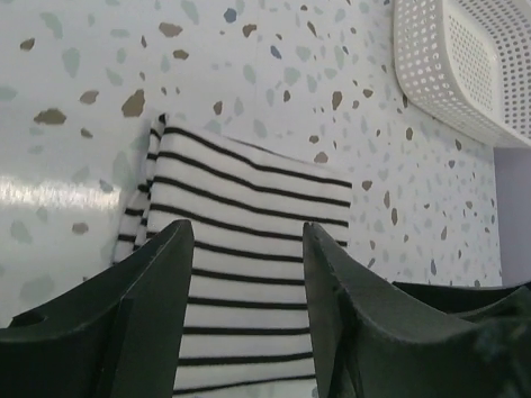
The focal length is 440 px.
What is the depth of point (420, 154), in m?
0.568
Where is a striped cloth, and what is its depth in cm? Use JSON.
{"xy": [246, 197], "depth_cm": 37.0}
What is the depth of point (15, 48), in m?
0.269
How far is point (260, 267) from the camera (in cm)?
37.2
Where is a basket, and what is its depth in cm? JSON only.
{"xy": [474, 56], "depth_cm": 70.1}
